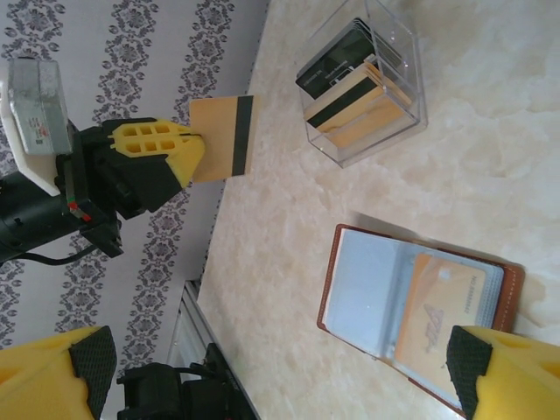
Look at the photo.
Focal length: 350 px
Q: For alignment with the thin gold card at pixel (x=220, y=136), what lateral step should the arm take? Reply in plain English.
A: 4.7 cm to the left, more or less.
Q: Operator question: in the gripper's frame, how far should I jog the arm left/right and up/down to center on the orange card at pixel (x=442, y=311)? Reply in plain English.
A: Move 11.2 cm to the right and 9.2 cm down.
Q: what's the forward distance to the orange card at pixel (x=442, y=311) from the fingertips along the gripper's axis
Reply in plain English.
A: 11.5 cm in the pointing direction.
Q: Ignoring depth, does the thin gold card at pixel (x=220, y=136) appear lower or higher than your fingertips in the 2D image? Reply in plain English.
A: In the 2D image, the thin gold card at pixel (x=220, y=136) appears higher than the fingertips.
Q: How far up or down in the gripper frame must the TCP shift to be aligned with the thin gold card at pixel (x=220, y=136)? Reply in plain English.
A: That's 0.8 cm up, gripper frame.
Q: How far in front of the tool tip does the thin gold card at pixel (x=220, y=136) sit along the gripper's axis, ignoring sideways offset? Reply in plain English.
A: About 20.6 cm.
